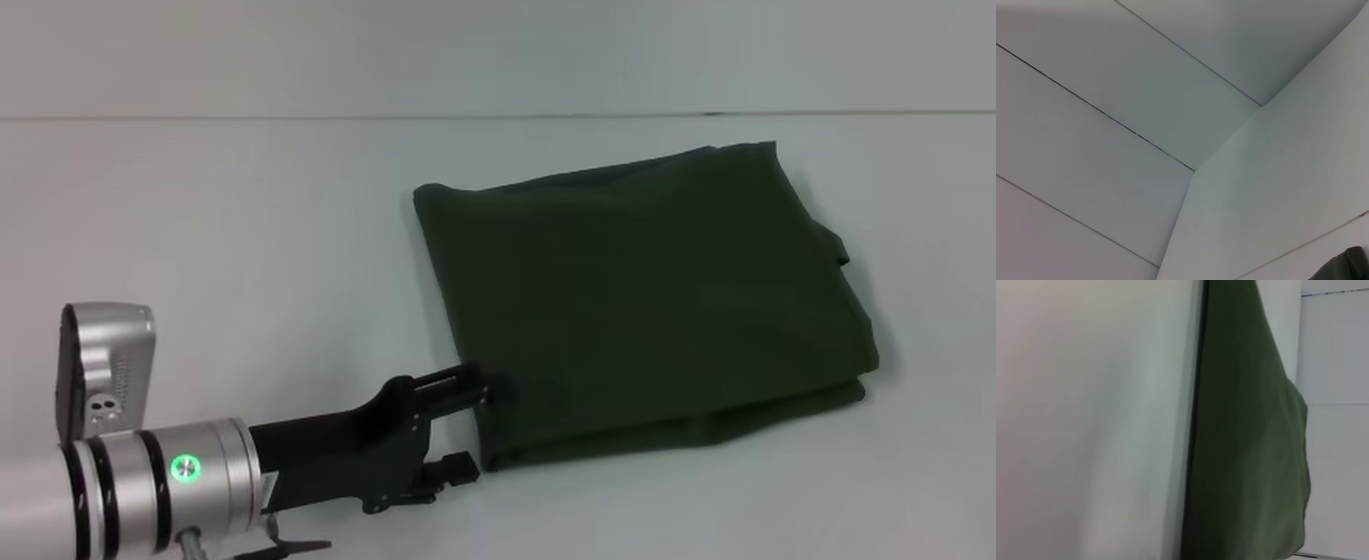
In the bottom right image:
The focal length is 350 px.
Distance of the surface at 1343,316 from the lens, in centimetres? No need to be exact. 102 cm.
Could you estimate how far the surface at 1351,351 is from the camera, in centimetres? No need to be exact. 95 cm.
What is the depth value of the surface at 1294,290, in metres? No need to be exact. 0.88 m.
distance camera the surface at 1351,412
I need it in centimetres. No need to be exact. 88 cm.
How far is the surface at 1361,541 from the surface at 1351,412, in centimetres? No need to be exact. 31 cm.
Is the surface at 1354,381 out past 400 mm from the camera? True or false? True.
